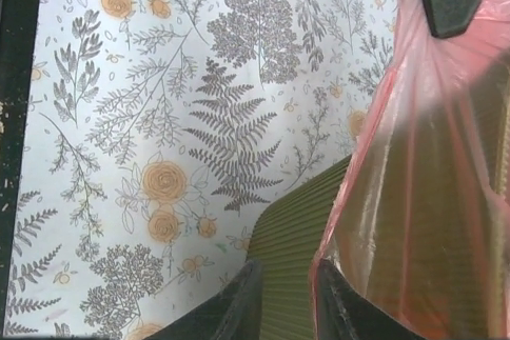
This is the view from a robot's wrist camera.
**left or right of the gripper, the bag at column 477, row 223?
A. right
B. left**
A. right

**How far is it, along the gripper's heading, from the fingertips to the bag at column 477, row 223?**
0.9 centimetres

